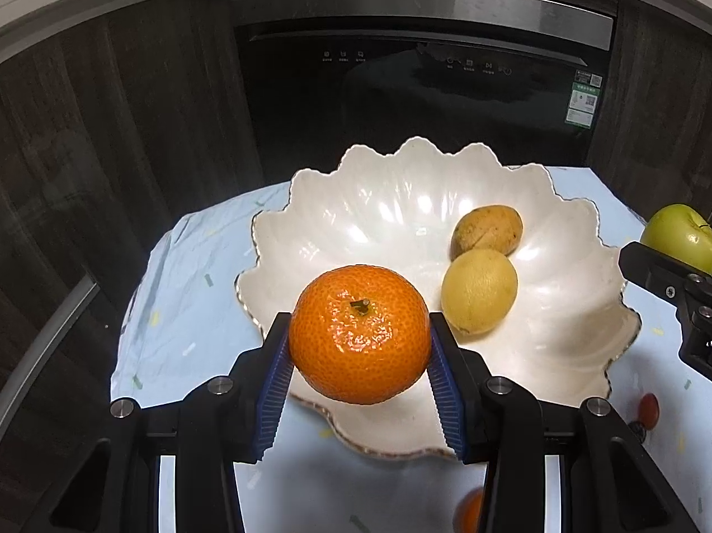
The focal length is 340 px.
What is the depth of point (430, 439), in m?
0.154
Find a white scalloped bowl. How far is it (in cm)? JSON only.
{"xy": [392, 210], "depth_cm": 32.0}
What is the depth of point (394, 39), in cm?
43.4
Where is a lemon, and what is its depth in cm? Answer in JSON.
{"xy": [479, 288], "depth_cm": 21.2}
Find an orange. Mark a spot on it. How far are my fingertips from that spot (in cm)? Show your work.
Where the fingertips would meet: at (358, 322), depth ~ 13.1 cm
Orange: at (358, 328), depth ~ 9.1 cm
Ahead = object depth - fingertip depth = 9.1 - 13.1 = -4.0 cm
Right of the fingertips ~ 0.0 cm
Down from the fingertips ~ -0.9 cm
Straight-line distance = sqrt(ahead**2 + right**2 + down**2) = sqrt((-4.0)**2 + 0.0**2 + (-0.9)**2) = 4.1 cm
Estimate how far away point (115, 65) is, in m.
0.337
